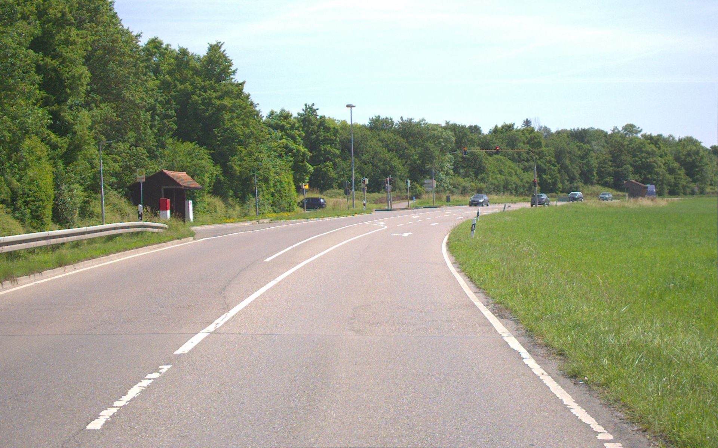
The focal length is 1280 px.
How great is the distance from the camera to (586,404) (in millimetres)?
9631

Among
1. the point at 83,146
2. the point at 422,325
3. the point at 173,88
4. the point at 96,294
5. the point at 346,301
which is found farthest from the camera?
the point at 173,88

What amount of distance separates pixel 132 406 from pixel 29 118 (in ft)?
115

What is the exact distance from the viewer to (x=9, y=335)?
14.3 m

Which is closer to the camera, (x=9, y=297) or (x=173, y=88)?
(x=9, y=297)

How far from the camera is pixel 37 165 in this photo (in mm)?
48609

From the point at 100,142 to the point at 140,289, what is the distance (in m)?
36.5

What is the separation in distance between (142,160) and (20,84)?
27.1 meters

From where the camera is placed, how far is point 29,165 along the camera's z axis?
140ft

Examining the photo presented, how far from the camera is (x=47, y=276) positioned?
24766 mm

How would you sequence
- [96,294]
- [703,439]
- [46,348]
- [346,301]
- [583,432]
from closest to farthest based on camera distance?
1. [703,439]
2. [583,432]
3. [46,348]
4. [346,301]
5. [96,294]

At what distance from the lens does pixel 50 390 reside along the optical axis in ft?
33.1

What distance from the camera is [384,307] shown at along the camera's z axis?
18.0 metres

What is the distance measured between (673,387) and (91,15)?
61.7m

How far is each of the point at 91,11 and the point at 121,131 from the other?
6.57 metres

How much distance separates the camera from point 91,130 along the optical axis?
56761mm

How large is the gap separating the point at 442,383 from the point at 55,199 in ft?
135

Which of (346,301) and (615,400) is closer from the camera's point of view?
(615,400)

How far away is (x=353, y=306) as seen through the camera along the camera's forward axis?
18.4 m

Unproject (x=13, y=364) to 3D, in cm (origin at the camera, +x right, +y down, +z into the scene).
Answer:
(-314, 132, 1173)

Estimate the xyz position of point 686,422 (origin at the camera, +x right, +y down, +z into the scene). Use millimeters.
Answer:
(2104, 1290, 8175)

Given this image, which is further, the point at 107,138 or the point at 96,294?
the point at 107,138

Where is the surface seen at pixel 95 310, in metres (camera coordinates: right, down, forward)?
(-3.52, 1.22, 17.25)
